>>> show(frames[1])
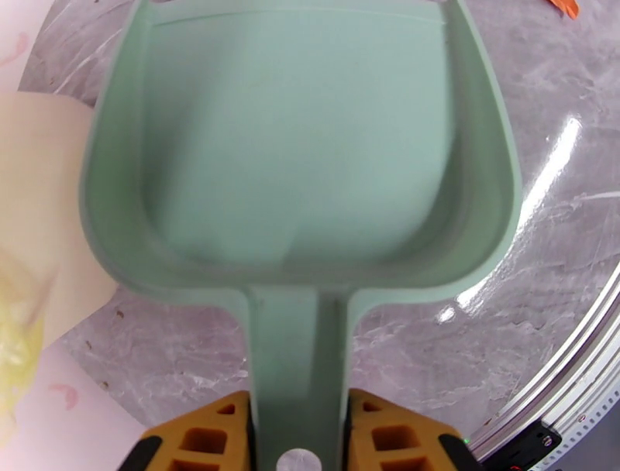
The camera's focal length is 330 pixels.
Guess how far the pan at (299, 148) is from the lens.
11.1 cm
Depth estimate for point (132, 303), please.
28.6 cm
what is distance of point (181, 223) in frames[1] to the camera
11.0 cm
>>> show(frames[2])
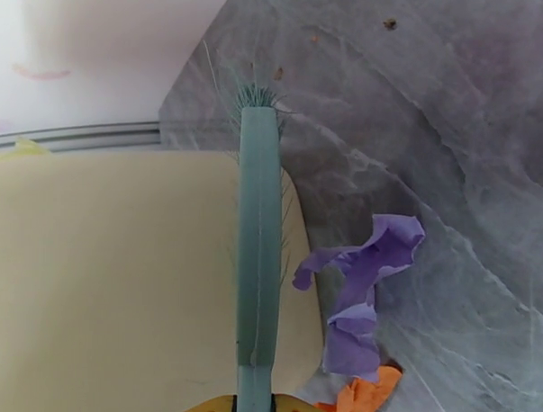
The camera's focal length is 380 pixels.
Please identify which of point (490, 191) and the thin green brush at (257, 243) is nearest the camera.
The thin green brush at (257, 243)
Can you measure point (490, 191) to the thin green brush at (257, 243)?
10.7 cm
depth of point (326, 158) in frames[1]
11.1 cm
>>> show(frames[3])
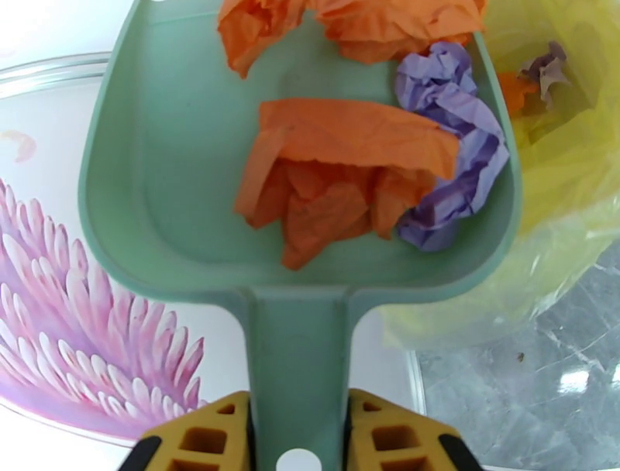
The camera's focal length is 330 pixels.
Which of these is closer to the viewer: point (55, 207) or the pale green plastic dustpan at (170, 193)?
The pale green plastic dustpan at (170, 193)
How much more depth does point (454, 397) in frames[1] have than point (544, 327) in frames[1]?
3.4 cm
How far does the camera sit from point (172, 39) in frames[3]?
10.9 cm
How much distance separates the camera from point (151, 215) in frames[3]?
11.0 cm
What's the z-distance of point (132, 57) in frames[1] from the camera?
10.0 cm
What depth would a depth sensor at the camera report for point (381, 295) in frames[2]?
19.4 cm
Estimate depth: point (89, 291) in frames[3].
31.3 cm
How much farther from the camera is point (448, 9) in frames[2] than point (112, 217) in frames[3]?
4.3 cm
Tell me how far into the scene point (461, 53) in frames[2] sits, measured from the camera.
13.7 cm
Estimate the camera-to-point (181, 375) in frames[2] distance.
18.2 cm
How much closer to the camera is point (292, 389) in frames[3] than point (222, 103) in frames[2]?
27.2 cm
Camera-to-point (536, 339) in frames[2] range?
11.4 cm
